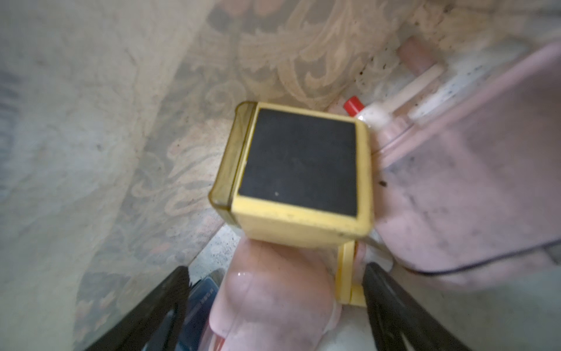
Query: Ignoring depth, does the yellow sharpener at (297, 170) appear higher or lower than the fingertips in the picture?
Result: higher
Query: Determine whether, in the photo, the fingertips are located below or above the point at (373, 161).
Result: below
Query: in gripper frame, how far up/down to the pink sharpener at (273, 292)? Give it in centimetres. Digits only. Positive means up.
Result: -2.4
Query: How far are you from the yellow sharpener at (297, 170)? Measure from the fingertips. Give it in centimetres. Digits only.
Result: 5.7
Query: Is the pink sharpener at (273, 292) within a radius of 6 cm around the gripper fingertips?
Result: yes
